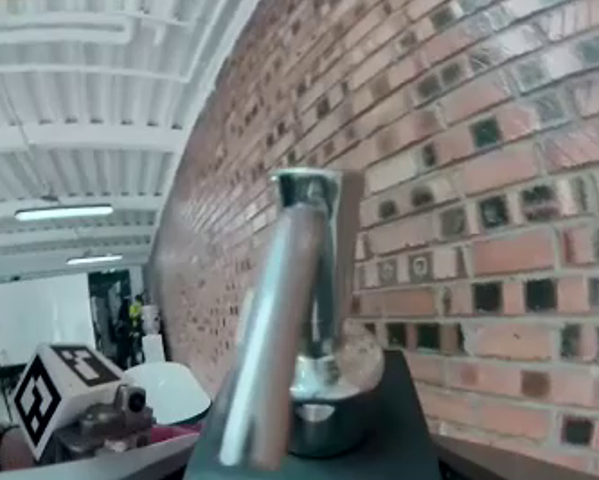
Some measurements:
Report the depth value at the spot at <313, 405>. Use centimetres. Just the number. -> 6.9
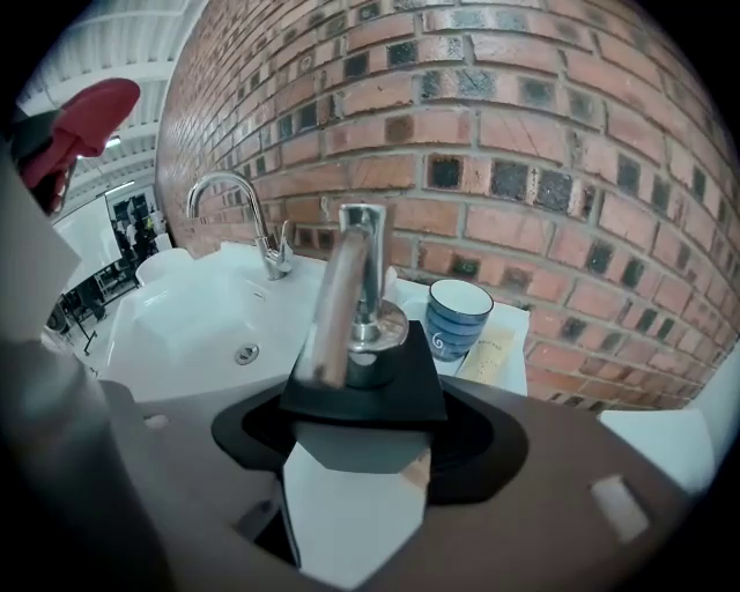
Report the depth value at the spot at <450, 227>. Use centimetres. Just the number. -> 23.5
